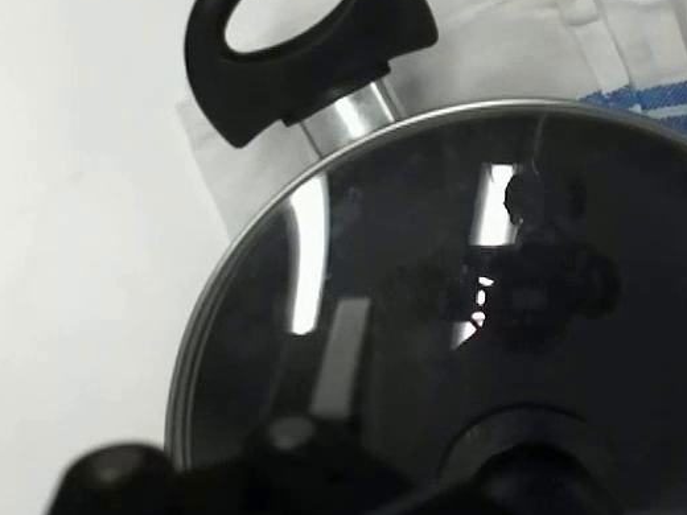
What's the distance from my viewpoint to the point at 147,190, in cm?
44.9cm

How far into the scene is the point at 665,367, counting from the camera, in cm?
30.4cm

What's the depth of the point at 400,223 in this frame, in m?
0.316m

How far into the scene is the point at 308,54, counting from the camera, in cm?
31.5cm

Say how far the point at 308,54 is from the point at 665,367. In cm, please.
15.3cm

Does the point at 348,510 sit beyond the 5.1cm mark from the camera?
yes

